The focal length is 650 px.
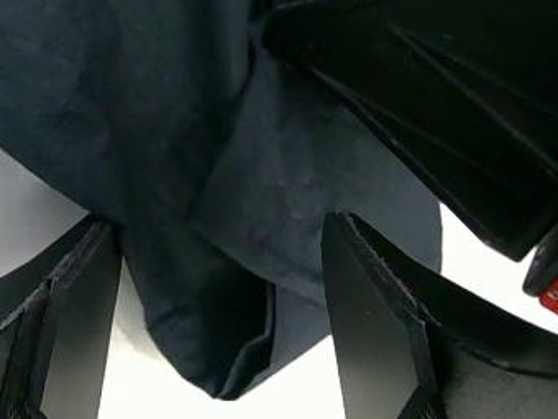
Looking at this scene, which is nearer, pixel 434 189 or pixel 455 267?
pixel 434 189

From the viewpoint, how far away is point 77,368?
0.12 m

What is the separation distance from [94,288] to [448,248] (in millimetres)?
145

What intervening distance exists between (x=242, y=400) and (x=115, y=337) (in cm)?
4.7

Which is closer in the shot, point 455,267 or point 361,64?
point 361,64

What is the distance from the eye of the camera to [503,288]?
0.26m

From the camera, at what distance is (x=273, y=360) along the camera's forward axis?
179mm

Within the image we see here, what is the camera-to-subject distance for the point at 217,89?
0.508 feet

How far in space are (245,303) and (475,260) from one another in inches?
4.31

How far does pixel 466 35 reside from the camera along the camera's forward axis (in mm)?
126

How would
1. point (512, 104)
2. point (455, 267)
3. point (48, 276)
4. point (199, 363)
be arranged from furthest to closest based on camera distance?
point (455, 267) → point (199, 363) → point (512, 104) → point (48, 276)

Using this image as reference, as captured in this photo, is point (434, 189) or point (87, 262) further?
point (434, 189)

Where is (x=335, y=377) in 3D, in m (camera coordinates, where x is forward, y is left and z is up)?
(0.212, -0.018, -0.053)

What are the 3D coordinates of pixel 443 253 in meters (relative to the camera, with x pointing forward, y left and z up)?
(0.235, -0.058, -0.015)

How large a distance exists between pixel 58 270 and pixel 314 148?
0.288ft

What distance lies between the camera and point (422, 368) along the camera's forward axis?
8.6 centimetres

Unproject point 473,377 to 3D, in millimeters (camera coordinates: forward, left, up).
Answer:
(71, -20, -17)

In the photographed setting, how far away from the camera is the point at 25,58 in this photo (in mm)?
129

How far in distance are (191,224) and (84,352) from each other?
1.92 inches

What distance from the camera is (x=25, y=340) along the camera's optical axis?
0.285 feet

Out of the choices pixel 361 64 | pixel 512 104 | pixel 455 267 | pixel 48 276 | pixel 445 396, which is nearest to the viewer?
pixel 445 396

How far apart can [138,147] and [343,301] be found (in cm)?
5.8

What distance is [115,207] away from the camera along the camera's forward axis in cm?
14.8
